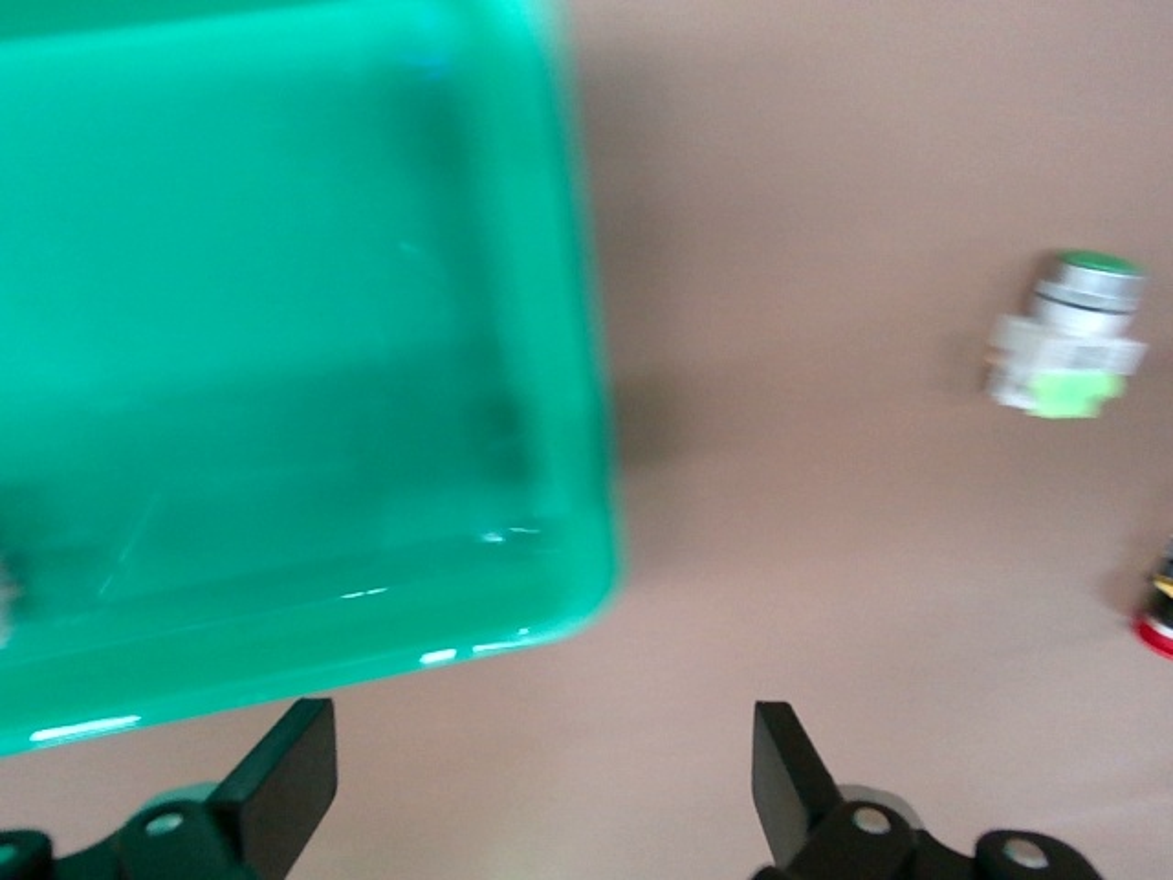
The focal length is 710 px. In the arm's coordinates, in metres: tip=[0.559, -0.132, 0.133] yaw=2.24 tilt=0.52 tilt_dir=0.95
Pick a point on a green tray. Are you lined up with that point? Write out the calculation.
Green tray: at (303, 439)
Where the gripper would land: (507, 416)
Error right in the image ≈ -0.077 m
Error up in the image ≈ 0.000 m
Image right, in the arm's axes = (cos(yaw), sin(yaw)) = (cos(2.24), sin(2.24)) = (-0.620, 0.784)
Image up, in the arm's axes = (-sin(yaw), cos(yaw)) = (-0.784, -0.620)
Move = error right × image right + error up × image up = -0.077 × (-0.620, 0.784) + 0.000 × (-0.784, -0.620) = (0.048, -0.060) m
Target = tip + move = (0.559, -0.132) + (0.048, -0.060) = (0.607, -0.192) m
Distance to move = √(0.048² + (-0.060)²) = 0.077 m
Lined up (within 0.02 m)? 0.077 ≥ 0.02, so no
